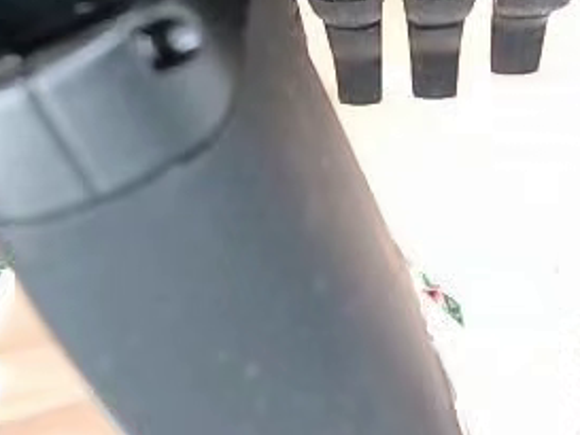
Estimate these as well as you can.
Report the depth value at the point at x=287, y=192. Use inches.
Roughly 2.4 in.
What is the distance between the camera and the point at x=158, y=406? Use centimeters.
Roughly 7.0 cm.
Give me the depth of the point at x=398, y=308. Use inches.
Roughly 3.1 in.
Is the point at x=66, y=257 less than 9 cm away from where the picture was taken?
Yes.
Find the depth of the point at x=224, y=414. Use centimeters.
Roughly 7.2 cm.
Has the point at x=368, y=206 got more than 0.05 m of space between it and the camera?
Yes.
